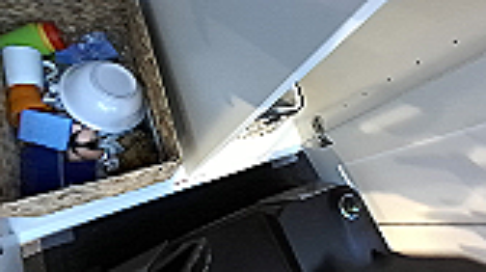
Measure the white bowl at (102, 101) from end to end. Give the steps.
Actual size ≈ 14.7 cm
Edges: (102, 62), (102, 131)
Size in pixels = 131 - 62 = 69 px
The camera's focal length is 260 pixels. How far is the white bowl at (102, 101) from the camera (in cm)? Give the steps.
Distance from the camera = focal length × actual size / size in pixels = 260 × 14.7 / 69 = 55.4 cm
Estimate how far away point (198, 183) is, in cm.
70.6
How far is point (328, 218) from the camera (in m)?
0.576
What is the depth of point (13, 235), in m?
0.514
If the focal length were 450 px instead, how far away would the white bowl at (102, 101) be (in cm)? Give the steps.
Distance from the camera = focal length × actual size / size in pixels = 450 × 14.7 / 69 = 95.9 cm
